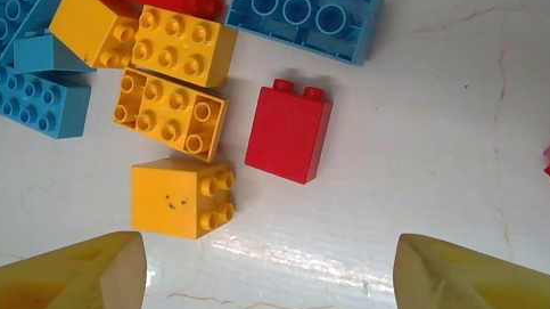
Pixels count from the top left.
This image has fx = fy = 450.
Shifting my gaze from the small red two-stud brick at pixel (289,131) to the yellow-orange cube brick at pixel (181,196) in this shot, do my eyes move left or right?
Answer: Left.
If the photo were rotated 180 degrees, which side of the small red two-stud brick at pixel (289,131) would the yellow-orange cube brick at pixel (181,196) be on, right or left?
Answer: Right.
If each object's y is its pixel distance from the top edge of the image, which is farther from zero, the yellow-orange cube brick at pixel (181,196) or the small red two-stud brick at pixel (289,131)?
Answer: The yellow-orange cube brick.
Trimming the picture strip by strip from its bottom, does the yellow-orange cube brick at pixel (181,196) survive longer than the small red two-stud brick at pixel (289,131)?
Answer: No.
